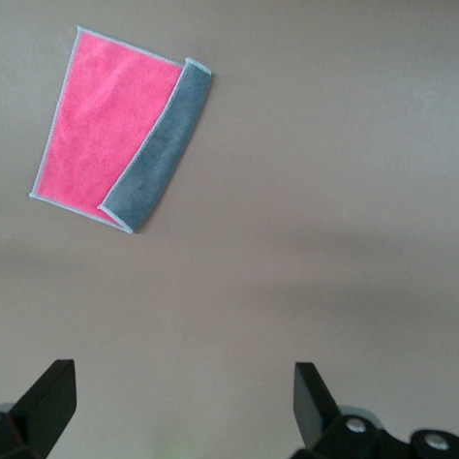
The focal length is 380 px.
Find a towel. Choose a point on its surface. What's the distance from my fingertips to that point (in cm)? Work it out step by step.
Where the fingertips would meet: pixel (188, 370), depth ~ 16.4 cm
Towel: pixel (130, 102), depth ~ 51.1 cm
Ahead = object depth - fingertip depth = 51.1 - 16.4 = 34.7 cm
Right of the fingertips ~ -10.3 cm
Down from the fingertips ~ -24.0 cm
Straight-line distance = sqrt(ahead**2 + right**2 + down**2) = sqrt(34.7**2 + (-10.3)**2 + (-24.0)**2) = 43.4 cm
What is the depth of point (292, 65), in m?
0.49
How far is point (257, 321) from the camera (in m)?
0.58
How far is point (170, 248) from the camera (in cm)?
55.6
